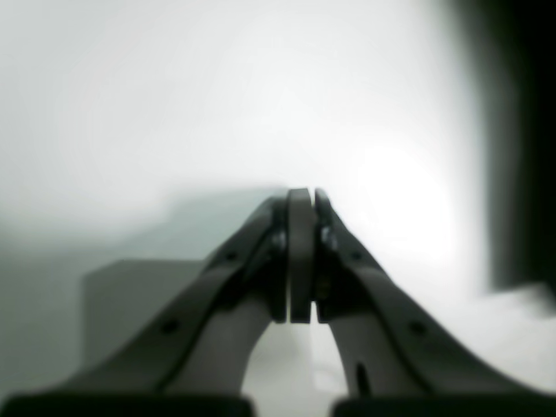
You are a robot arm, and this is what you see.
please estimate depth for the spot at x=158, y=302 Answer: 12.5 centimetres
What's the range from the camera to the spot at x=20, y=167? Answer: 11.8 centimetres
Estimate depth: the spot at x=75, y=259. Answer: 12.2 centimetres
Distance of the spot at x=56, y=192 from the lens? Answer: 11.9 centimetres
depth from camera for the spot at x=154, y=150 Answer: 11.9 centimetres
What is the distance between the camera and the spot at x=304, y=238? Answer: 9.3 centimetres
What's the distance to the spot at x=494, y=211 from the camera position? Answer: 13.1 centimetres
